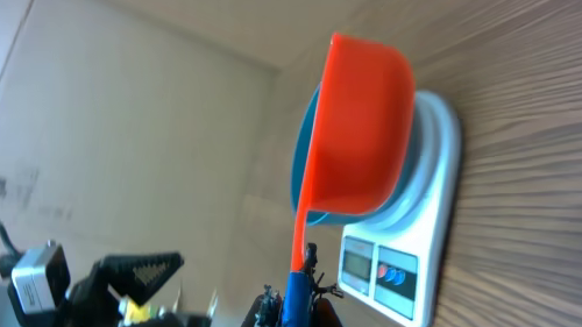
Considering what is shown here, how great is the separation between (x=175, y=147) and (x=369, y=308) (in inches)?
32.05

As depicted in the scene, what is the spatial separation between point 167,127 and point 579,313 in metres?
1.01

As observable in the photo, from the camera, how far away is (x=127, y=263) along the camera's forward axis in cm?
39.1

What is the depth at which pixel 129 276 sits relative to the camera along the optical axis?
0.40m

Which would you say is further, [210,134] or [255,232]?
[210,134]

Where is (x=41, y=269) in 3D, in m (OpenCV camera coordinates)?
(-0.194, 0.083, 0.297)

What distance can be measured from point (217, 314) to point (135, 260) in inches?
28.19

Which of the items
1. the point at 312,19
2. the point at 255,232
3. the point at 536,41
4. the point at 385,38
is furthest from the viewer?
the point at 255,232

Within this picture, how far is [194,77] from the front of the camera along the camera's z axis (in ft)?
3.53

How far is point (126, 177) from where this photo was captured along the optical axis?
3.397 feet

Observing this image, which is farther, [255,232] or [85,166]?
[85,166]

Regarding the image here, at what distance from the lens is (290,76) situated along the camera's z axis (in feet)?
3.28

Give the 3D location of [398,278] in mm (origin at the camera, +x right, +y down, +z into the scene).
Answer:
(98, 105, 336)

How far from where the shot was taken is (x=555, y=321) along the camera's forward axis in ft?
0.71

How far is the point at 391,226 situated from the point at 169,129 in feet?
2.76

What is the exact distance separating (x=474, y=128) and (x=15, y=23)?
1.09 metres

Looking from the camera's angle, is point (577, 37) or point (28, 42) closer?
point (577, 37)

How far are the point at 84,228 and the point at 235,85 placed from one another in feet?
1.85

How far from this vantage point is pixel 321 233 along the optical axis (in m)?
0.56

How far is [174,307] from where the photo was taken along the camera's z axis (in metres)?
1.09

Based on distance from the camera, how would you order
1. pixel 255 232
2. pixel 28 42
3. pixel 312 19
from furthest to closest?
pixel 28 42 > pixel 255 232 > pixel 312 19

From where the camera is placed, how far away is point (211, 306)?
1115 mm

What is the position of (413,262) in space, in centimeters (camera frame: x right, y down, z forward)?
(10.7, 8.6, 32.1)
